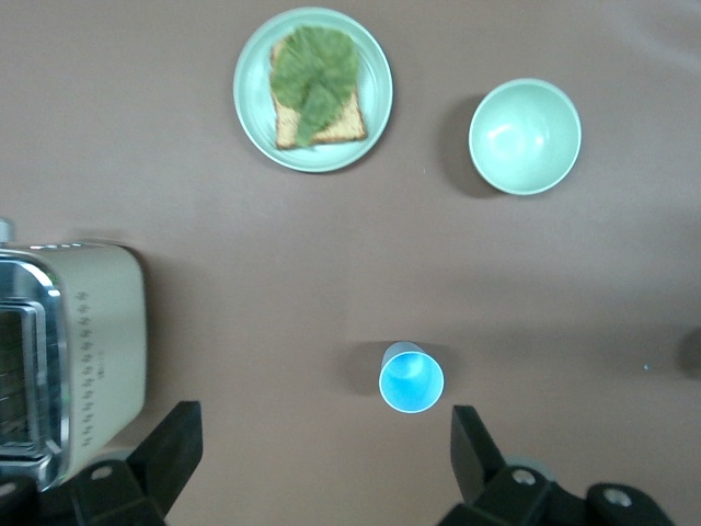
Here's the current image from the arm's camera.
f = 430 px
How far into the scene is the point at (55,289), counting from the camera (inches)? Answer in a sentence.
The range from the camera to the point at (55,289) is 16.2 inches.
From the camera, how far is the point at (375,227) (inches)? Answer in a sentence.
From where the picture was taken, the point at (375,227) is about 22.6 inches away.
Can you tell how far the point at (428,439) is from the camera (inches)? Answer in a sentence.
Measured from the camera, the point at (428,439) is 23.8 inches away.
Depth of the point at (535,41) from the viewer (inches)? Answer in a sentence.
The z-distance from the camera to the point at (535,41) is 21.7 inches.
